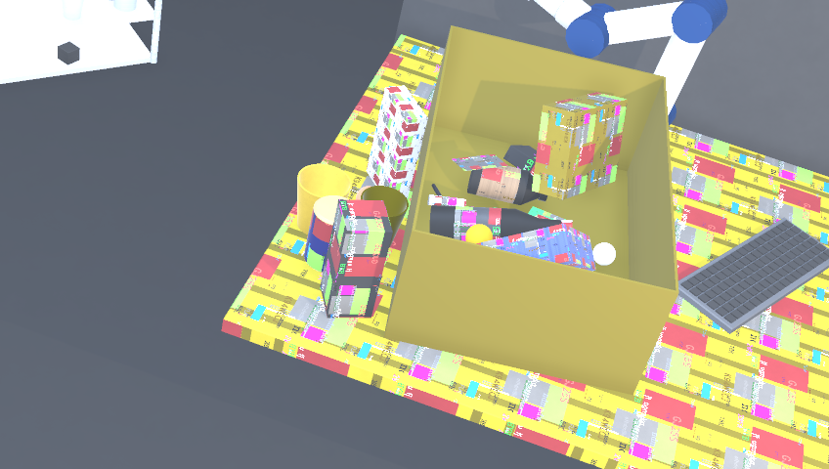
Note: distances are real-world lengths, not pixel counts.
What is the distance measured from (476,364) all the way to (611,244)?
1.411 feet

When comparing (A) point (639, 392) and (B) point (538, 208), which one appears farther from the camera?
(B) point (538, 208)

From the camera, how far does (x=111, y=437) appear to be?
2879 millimetres

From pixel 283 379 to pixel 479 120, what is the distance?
942mm

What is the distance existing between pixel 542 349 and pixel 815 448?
45.8 cm

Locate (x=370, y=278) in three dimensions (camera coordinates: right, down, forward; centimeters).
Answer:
(-6.6, 6.8, 201.3)

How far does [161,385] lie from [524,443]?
0.857 metres

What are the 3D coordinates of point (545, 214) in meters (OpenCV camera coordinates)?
(0.230, -0.035, 2.324)

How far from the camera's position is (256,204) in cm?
358.0

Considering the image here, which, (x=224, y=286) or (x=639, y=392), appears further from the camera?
(x=224, y=286)

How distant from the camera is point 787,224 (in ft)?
8.094

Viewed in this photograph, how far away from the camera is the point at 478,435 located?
310.1 centimetres

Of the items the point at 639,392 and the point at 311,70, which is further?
the point at 311,70

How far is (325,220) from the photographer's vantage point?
206.0cm

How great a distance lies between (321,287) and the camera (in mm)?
2095

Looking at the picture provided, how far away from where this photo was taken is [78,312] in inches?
123.74

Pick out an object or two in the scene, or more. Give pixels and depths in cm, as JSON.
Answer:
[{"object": "card", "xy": [479, 162], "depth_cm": 232.5}, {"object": "cup", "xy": [318, 187], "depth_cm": 220.9}]

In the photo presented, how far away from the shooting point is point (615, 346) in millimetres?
1998
